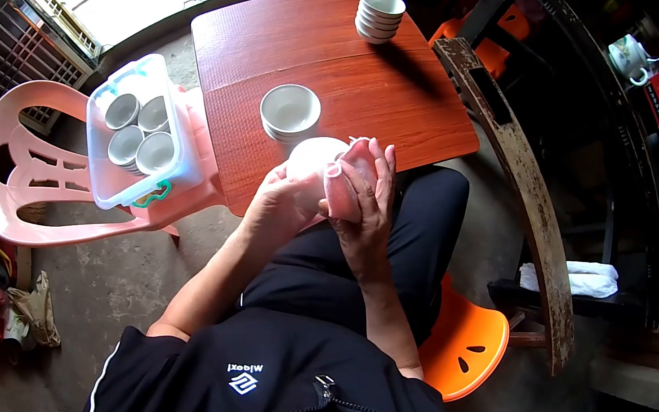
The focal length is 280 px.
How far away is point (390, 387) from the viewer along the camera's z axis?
248mm

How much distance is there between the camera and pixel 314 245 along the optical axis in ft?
1.697

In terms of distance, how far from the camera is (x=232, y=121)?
1.734 feet

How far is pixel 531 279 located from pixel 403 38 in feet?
2.981

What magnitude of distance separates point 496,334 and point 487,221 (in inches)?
26.52

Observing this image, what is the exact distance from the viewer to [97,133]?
45.8cm

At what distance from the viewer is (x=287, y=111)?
0.483 m

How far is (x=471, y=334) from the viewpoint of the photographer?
2.086ft

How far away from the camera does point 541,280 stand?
23.40 inches

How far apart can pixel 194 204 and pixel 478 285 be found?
1.214 m

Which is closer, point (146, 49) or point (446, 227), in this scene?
point (446, 227)

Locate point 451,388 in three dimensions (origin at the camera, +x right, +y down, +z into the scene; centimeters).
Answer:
(32.8, 44.5, 53.8)

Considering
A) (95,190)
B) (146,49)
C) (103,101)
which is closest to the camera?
(95,190)

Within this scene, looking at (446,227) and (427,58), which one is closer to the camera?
(446,227)

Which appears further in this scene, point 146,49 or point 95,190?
point 146,49

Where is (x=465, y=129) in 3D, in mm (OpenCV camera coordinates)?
(331, -186, 589)

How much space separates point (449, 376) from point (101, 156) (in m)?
1.013

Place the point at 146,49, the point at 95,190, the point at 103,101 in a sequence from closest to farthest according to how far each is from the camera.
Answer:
the point at 95,190 < the point at 103,101 < the point at 146,49

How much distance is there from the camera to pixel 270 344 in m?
0.255

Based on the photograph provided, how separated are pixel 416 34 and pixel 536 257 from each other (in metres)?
0.682

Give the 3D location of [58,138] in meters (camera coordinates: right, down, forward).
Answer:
(-1.449, -0.419, 0.927)

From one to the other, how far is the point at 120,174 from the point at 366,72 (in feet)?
2.020

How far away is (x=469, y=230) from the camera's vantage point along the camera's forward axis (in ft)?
3.773
